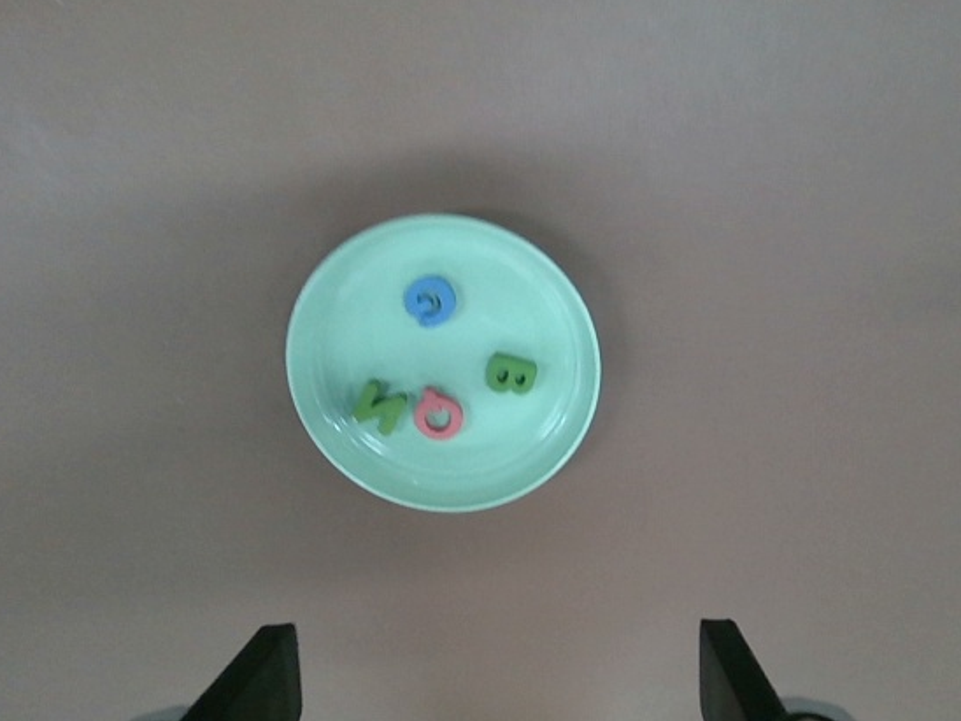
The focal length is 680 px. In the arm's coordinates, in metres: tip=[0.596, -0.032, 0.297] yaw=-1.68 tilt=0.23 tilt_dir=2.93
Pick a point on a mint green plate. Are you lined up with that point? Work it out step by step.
Mint green plate: pixel (355, 335)
Going straight down, the gripper lands at: (532, 325)
Gap right in the picture ≈ -0.116 m
Gap up in the picture ≈ -0.006 m
Picture right, in the arm's axes = (cos(yaw), sin(yaw)) = (cos(-1.68), sin(-1.68)) = (-0.109, -0.994)
Picture up, in the arm's axes = (-sin(yaw), cos(yaw)) = (0.994, -0.109)
Move = gap right × picture right + gap up × picture up = -0.116 × (-0.109, -0.994) + (-0.006) × (0.994, -0.109) = (0.007, 0.116) m
New position = tip + move = (0.596, -0.032) + (0.007, 0.116) = (0.603, 0.084) m
Distance to move = √(0.007² + 0.116²) = 0.116 m
Lined up (within 0.02 m)? 0.116 ≥ 0.02, so no
